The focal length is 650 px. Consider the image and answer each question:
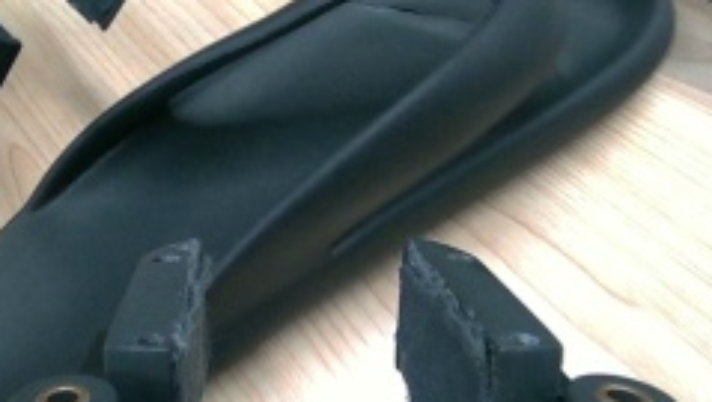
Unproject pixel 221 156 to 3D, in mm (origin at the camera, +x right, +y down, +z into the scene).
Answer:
(-45, -15, 215)

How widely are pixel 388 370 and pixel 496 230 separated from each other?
0.06 meters

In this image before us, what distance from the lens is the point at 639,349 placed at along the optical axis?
188 mm

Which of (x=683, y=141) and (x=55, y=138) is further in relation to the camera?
(x=55, y=138)

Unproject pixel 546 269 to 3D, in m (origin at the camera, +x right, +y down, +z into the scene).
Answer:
(0.056, 0.021, 0.205)

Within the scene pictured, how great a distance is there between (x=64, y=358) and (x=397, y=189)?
10.7cm

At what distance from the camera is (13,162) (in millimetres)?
259

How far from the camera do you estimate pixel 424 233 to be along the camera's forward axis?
0.711 ft

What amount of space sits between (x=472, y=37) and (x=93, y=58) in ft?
0.62

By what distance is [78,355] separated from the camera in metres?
0.17

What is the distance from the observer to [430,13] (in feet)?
0.85

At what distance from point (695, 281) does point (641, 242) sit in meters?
0.02

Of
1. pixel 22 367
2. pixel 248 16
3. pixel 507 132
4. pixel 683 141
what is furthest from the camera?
pixel 248 16

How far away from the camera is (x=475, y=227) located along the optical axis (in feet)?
0.71

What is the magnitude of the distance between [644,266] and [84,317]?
0.17 m

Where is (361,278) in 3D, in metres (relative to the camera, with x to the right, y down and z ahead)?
(0.001, 0.025, 0.209)

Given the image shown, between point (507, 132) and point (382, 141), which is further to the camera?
point (507, 132)

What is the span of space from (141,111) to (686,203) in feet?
0.58

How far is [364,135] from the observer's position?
0.17 m

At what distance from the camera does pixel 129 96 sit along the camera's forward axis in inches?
8.51

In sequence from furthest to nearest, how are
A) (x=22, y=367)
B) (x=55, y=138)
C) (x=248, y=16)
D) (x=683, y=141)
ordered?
(x=248, y=16), (x=55, y=138), (x=683, y=141), (x=22, y=367)

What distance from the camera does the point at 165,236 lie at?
19.7 centimetres

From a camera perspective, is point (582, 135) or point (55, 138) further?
point (55, 138)
